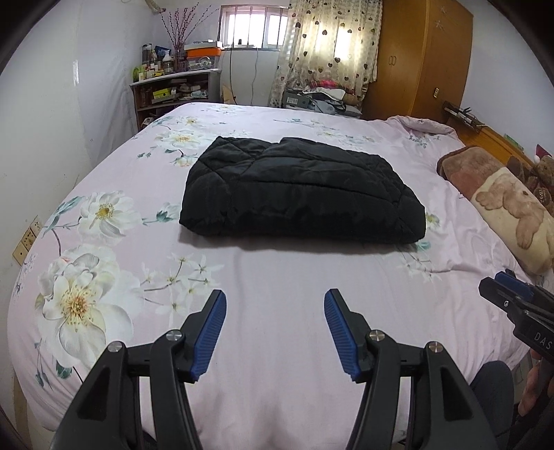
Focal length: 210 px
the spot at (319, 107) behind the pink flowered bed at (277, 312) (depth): 121.0 centimetres
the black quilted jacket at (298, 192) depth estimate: 33.2 centimetres
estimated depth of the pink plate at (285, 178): not in this picture
